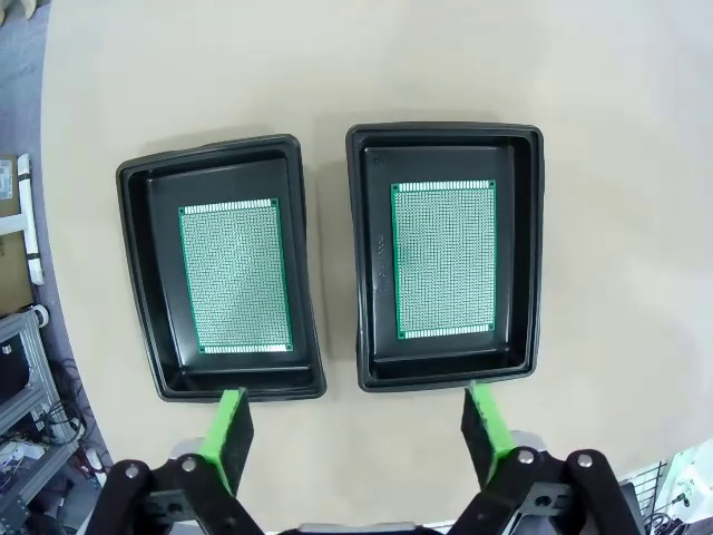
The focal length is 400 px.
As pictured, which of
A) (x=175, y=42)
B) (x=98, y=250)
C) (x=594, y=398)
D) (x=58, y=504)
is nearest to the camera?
(x=175, y=42)

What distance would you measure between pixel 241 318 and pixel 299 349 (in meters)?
0.05

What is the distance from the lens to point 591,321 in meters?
0.31

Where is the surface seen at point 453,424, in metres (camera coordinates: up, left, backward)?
(-0.135, -0.086, -0.332)

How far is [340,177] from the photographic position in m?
0.28

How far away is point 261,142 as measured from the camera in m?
0.25

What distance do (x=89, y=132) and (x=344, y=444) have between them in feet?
1.15

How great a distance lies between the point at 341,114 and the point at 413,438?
0.28 m

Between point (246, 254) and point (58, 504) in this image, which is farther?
point (58, 504)

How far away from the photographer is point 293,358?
311mm

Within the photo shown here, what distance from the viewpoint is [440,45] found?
0.26m

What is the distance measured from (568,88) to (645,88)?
0.09 meters

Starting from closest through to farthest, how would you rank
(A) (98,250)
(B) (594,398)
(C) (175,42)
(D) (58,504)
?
(C) (175,42), (A) (98,250), (B) (594,398), (D) (58,504)

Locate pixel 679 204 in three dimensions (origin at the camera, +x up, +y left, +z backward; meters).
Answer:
(0.064, -0.306, -0.288)

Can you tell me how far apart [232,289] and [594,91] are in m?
0.34

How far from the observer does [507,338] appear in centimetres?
30.6

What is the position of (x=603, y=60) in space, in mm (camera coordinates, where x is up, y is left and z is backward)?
(180, -210, -261)

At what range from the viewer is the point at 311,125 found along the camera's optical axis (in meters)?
0.28

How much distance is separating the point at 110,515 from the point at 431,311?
25.9cm

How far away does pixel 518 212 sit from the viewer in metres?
0.28

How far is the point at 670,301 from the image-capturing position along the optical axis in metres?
0.31

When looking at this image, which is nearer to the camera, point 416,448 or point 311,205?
point 311,205

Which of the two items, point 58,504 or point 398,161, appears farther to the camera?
point 58,504
